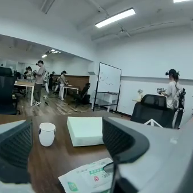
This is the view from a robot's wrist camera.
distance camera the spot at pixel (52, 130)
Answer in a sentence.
From the lens, the spot at pixel (52, 130) is about 13.3 inches away.
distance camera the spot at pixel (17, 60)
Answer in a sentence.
From the lens, the spot at pixel (17, 60) is about 123.7 inches away.
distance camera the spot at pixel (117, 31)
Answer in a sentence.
From the lens, the spot at pixel (117, 31) is about 119.1 inches away.
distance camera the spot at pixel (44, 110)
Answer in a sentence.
From the lens, the spot at pixel (44, 110) is about 92.8 inches away.
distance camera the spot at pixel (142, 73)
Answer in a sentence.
From the lens, the spot at pixel (142, 73) is about 120.2 inches away.
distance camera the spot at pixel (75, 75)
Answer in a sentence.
From the lens, the spot at pixel (75, 75) is about 196.9 inches away.
